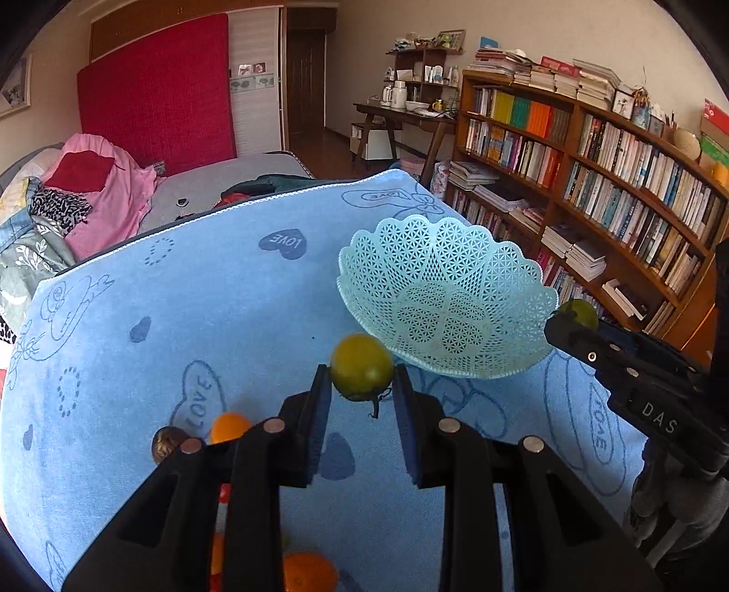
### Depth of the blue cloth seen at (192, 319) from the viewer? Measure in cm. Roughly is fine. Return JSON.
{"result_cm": 26}

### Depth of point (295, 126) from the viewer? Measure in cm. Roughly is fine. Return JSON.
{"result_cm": 427}

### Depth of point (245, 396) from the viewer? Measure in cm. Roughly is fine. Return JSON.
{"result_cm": 21}

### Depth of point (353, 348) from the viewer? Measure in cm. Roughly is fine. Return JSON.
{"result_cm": 12}

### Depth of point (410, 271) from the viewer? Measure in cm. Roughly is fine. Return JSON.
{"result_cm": 32}

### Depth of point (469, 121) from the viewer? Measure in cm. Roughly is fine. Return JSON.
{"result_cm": 144}

